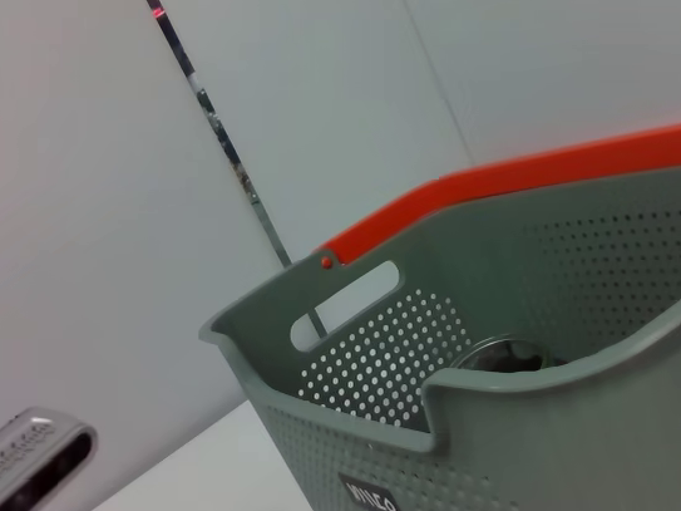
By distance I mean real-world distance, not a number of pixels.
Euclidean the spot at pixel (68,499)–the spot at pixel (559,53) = 72.2 centimetres
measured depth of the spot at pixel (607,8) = 46.3 centimetres
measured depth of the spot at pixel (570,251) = 56.4 centimetres
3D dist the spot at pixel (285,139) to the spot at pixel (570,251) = 40.3 centimetres
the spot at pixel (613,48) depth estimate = 47.3 centimetres
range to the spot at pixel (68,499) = 88.7 centimetres
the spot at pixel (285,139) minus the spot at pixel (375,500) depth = 45.3 centimetres
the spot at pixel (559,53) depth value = 51.1 centimetres
